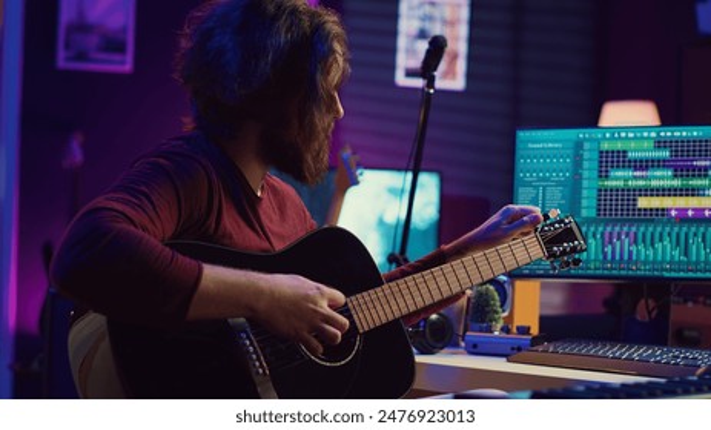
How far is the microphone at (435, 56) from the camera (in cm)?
222.3
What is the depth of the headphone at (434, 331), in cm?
191.3
